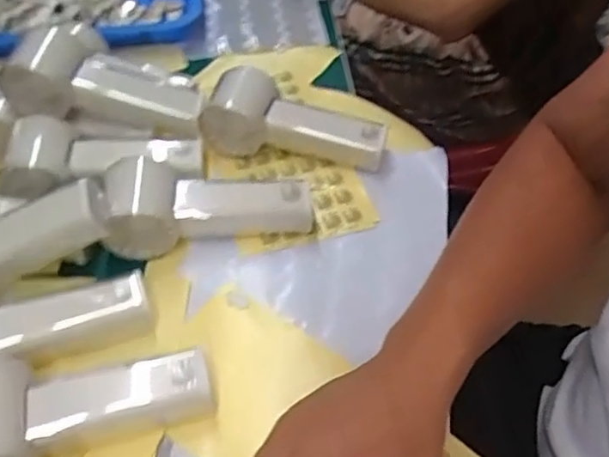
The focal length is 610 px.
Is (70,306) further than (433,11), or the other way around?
(433,11)

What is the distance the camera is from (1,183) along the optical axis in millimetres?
462

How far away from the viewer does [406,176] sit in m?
0.52

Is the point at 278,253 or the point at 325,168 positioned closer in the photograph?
the point at 278,253

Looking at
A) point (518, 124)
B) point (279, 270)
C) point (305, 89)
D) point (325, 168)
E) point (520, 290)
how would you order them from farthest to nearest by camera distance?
point (518, 124), point (305, 89), point (325, 168), point (279, 270), point (520, 290)

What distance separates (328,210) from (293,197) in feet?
0.11

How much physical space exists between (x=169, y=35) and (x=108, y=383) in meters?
0.41

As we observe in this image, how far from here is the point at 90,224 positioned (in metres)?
0.40

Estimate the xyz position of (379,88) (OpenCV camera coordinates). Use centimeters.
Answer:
(10.8, -20.2, 87.5)

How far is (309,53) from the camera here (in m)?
0.64

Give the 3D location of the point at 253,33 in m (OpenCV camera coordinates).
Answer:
(-0.056, -0.215, 0.681)

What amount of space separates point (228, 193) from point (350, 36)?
1.618 ft

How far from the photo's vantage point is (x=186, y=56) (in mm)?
640

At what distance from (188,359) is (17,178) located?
0.666 ft

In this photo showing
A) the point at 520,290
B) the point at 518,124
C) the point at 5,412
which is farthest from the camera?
the point at 518,124

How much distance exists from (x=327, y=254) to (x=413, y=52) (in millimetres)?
484

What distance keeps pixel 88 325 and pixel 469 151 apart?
2.286 ft

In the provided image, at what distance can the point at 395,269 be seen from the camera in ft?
1.48

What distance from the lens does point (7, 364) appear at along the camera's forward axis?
0.35m

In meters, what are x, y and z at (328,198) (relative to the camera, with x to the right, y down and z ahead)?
(0.020, -0.024, 0.491)

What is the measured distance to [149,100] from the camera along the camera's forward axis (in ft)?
1.64

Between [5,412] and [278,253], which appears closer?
[5,412]

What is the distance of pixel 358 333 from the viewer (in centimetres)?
41.6
